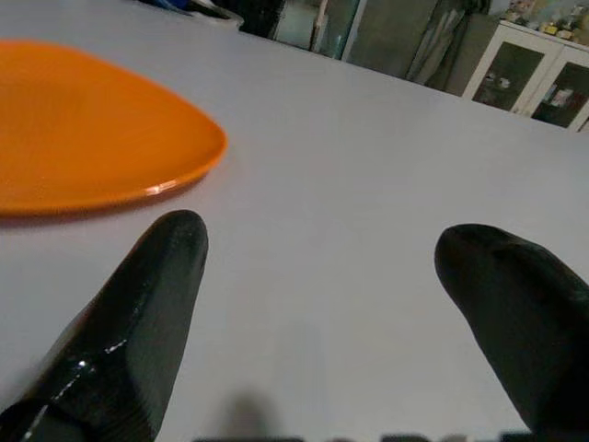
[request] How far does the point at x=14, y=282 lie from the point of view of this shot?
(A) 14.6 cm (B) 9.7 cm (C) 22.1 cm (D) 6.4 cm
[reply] (A) 14.6 cm
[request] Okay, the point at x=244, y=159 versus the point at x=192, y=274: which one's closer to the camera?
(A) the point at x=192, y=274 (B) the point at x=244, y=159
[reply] (A) the point at x=192, y=274
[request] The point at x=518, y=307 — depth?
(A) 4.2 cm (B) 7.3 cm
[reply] (B) 7.3 cm
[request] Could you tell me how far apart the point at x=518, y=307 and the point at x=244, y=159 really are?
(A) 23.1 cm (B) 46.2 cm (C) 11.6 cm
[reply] (A) 23.1 cm
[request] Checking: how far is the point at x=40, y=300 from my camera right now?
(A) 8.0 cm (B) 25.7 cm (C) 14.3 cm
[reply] (C) 14.3 cm
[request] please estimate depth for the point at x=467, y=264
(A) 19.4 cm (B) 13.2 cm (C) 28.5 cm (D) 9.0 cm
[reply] (D) 9.0 cm
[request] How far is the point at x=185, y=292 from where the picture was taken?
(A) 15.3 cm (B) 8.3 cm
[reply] (B) 8.3 cm
